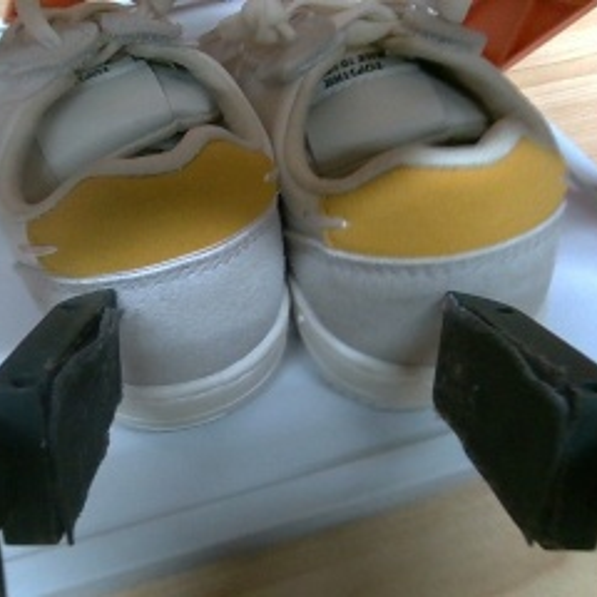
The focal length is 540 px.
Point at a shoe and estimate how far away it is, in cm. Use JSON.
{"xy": [125, 162], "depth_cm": 8.5}
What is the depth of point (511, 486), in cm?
7.8
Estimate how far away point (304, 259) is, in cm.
9.9
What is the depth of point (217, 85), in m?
0.100
